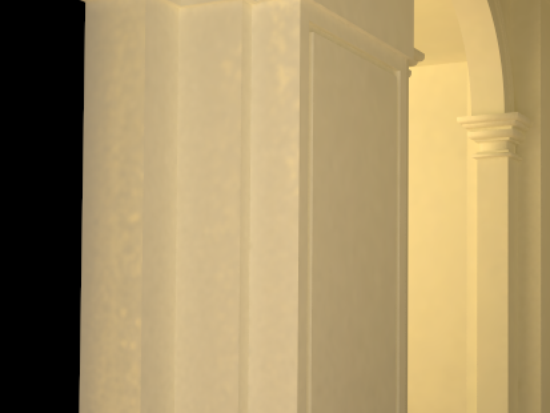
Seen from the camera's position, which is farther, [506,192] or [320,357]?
[506,192]

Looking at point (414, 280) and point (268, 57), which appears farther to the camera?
point (414, 280)

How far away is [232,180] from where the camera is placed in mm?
6311

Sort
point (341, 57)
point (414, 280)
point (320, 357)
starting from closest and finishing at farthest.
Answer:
point (320, 357), point (341, 57), point (414, 280)

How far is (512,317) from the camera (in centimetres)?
1224

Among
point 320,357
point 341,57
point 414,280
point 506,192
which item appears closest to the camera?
point 320,357

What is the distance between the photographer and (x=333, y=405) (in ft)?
21.1

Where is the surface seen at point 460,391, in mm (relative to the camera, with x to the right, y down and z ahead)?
(3101, 3094, 19226)

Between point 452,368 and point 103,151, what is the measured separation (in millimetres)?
13864

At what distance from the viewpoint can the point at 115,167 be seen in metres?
6.33

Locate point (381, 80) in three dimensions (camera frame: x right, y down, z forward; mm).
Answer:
(657, -764, 7196)

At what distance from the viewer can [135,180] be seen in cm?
626

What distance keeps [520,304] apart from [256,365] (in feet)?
22.3

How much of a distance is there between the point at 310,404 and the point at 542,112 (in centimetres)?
731

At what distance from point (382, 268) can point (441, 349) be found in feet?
41.8

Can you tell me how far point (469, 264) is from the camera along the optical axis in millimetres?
12788

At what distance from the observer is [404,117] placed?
24.5ft

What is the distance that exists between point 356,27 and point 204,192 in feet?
4.51

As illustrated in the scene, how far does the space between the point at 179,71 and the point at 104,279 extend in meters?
1.22

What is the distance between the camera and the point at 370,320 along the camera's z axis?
6892 millimetres

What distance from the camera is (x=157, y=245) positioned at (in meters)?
6.30

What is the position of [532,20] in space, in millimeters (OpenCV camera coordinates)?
(2818, -2031, 12770)
